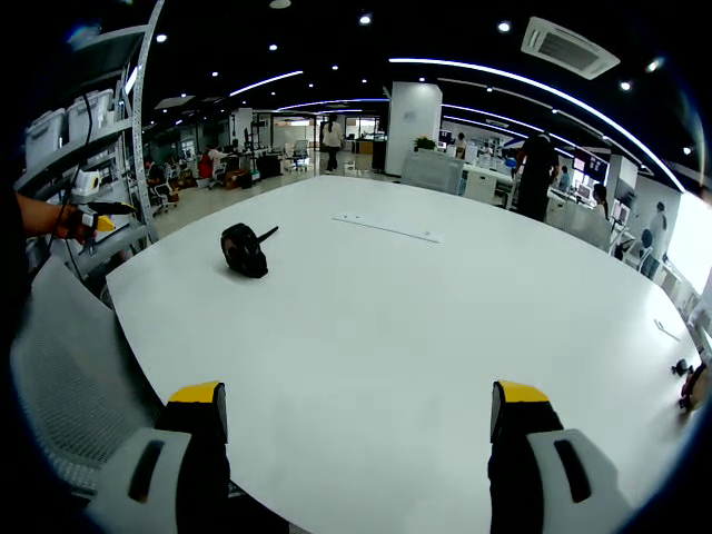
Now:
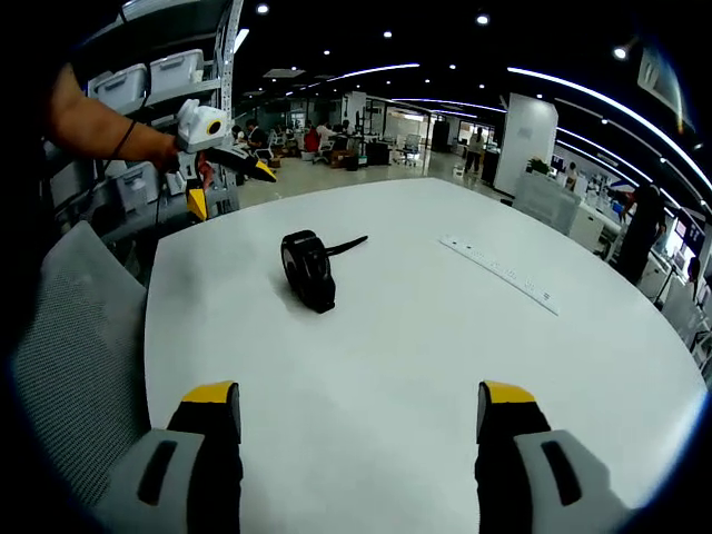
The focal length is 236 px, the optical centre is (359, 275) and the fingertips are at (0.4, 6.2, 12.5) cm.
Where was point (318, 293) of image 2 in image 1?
[256, 263]
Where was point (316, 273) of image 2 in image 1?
[252, 249]
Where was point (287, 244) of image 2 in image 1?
[226, 235]
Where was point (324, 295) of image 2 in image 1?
[260, 263]
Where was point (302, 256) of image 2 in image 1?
[240, 239]
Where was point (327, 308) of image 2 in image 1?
[264, 273]
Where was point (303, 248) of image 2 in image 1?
[239, 234]
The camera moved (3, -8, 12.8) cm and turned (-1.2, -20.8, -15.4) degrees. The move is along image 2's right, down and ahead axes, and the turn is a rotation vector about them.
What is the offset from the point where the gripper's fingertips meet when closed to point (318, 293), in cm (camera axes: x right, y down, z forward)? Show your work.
In image 1: (256, 263)
Lens distortion: too large to triangulate
Depth ~ 29.0 cm
Right of the camera = (x - centre x) * depth / focal length = (318 - 359) * 29.0 / 236 = -5.0 cm
Down from the camera = (y - centre y) * depth / focal length = (293 - 275) * 29.0 / 236 = 2.2 cm
Offset = (right, down, depth) - fingertips = (-5.0, 2.2, 29.0) - (0.4, 6.2, 12.5) = (-5.4, -4.0, 16.5) cm
If I closed now, would that point be between the fingertips? no
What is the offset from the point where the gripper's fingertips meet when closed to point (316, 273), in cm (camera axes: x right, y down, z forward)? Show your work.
In image 1: (252, 249)
Lens distortion: too large to triangulate
Depth ~ 28.3 cm
Right of the camera = (x - centre x) * depth / focal length = (316 - 359) * 28.3 / 236 = -5.2 cm
Down from the camera = (y - centre y) * depth / focal length = (273 - 275) * 28.3 / 236 = -0.2 cm
Offset = (right, down, depth) - fingertips = (-5.2, -0.2, 28.3) - (0.4, 6.2, 12.5) = (-5.6, -6.4, 15.8) cm
If I closed now, would that point be between the fingertips? no
